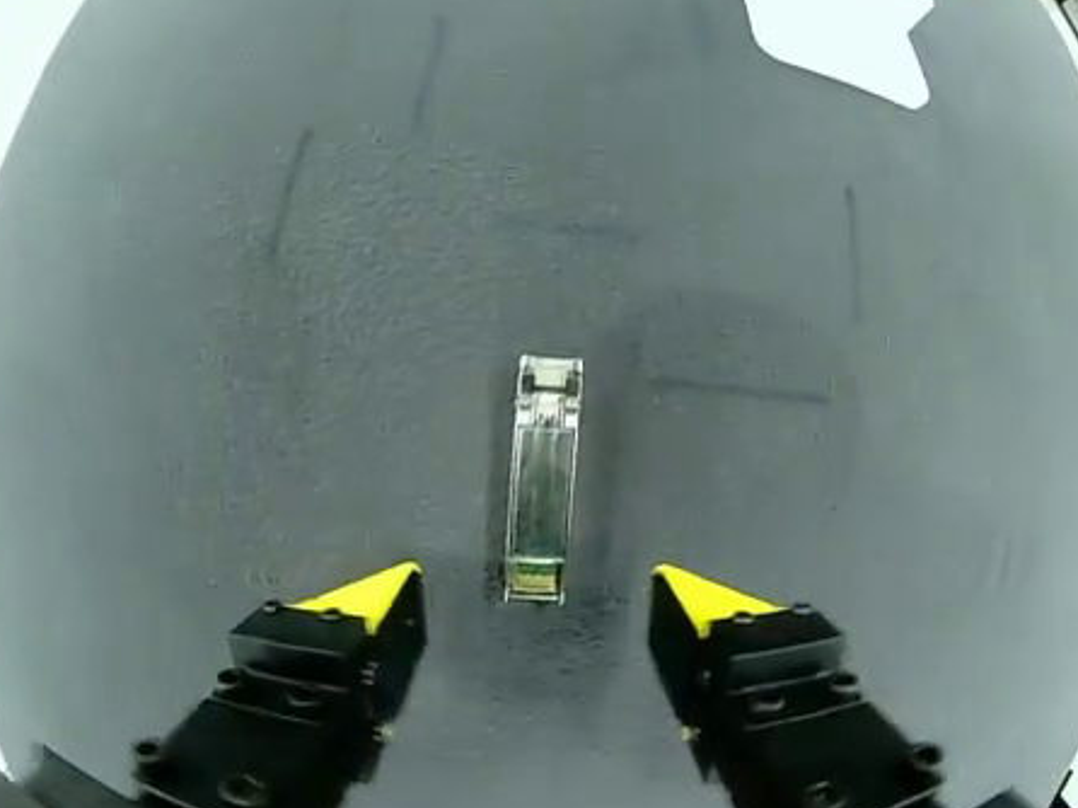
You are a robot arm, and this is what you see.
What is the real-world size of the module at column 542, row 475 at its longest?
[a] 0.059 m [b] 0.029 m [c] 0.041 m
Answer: [a]
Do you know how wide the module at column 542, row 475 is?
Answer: 0.015 m.
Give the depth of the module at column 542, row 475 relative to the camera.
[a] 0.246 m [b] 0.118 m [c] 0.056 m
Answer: [b]
